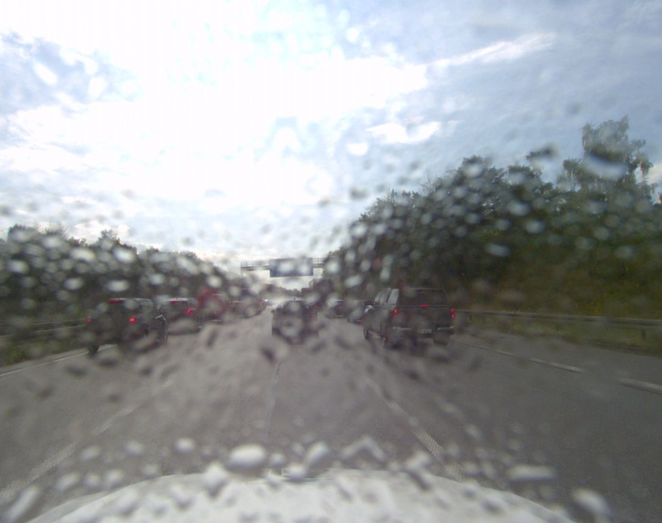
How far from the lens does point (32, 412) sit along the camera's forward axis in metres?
5.96

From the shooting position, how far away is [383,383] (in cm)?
796

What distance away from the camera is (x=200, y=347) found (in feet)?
46.6

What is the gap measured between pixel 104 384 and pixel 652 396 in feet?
28.8

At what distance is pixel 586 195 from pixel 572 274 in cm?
3070

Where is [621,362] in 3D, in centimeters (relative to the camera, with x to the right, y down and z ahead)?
(627, 221, 1050)

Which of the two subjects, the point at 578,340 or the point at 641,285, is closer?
the point at 578,340

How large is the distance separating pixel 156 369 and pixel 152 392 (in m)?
2.59

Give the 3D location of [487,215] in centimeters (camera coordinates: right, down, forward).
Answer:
(1293, -373, 4042)

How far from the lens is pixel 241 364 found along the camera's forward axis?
1043 centimetres

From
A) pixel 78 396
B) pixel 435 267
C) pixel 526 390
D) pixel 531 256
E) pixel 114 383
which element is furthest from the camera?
pixel 435 267

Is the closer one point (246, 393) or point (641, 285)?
point (246, 393)

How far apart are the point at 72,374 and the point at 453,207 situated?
35019 mm

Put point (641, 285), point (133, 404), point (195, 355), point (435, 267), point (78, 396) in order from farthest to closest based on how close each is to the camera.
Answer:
point (435, 267)
point (641, 285)
point (195, 355)
point (78, 396)
point (133, 404)

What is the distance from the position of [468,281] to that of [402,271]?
69.8 feet

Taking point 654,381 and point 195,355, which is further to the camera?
point 195,355

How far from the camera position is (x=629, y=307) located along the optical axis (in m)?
22.4

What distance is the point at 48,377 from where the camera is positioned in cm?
847

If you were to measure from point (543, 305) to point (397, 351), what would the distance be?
19.4 m

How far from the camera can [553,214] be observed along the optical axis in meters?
44.4

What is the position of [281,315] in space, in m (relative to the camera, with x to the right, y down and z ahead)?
(-1.86, 1.94, 16.23)

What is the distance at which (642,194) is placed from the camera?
5303 cm

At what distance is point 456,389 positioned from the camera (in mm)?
7492
